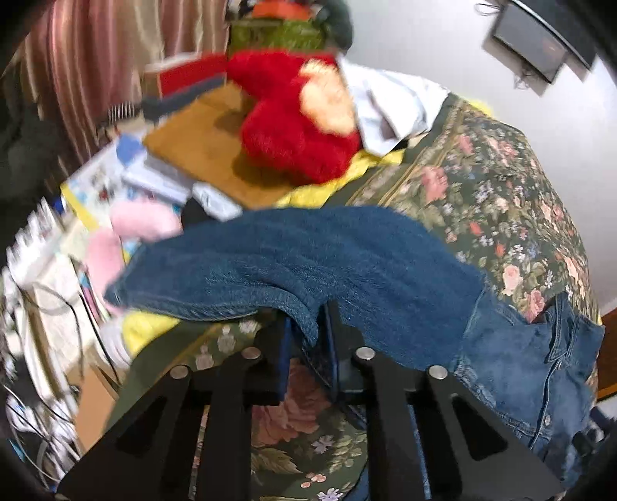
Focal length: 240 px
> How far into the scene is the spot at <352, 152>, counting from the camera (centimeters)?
32cm
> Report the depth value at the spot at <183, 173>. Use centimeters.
32cm
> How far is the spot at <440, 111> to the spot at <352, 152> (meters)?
0.33m
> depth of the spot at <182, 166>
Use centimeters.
31cm
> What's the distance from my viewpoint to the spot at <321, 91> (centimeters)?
29cm
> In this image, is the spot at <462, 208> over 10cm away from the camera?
yes
